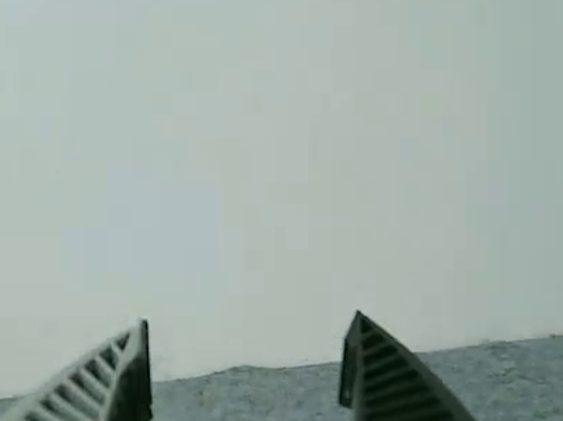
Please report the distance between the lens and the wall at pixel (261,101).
Roughly 0.443 metres
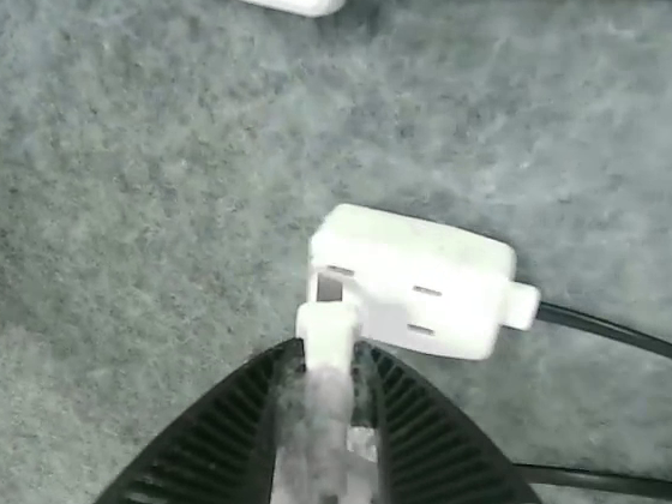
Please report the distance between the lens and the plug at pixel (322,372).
Roughly 0.118 metres
